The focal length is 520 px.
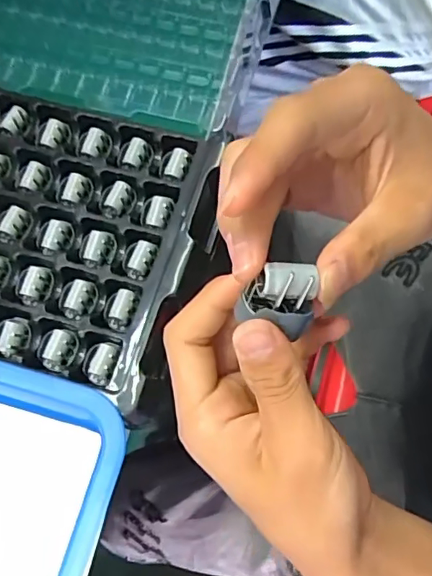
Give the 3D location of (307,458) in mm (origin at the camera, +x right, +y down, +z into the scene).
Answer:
(36, 65, 184)

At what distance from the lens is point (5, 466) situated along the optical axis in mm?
416

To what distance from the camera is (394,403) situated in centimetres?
44.0

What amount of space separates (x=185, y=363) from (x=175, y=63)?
297 mm

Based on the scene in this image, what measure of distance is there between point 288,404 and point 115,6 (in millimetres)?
389

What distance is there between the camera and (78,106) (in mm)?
416

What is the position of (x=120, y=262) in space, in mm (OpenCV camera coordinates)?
(-62, -14, 374)

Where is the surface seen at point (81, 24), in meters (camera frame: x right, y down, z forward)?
(-0.102, -0.209, 0.465)

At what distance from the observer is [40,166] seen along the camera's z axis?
1.332ft

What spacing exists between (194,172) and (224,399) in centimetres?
21.2

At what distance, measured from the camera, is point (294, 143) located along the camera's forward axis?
0.560 feet

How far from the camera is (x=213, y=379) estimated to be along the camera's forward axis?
0.21 m

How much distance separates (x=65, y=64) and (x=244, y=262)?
33.7cm

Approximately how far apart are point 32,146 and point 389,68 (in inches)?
18.31

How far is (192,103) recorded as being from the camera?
42.2 cm

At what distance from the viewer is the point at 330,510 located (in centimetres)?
19.0

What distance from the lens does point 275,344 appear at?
0.18 metres
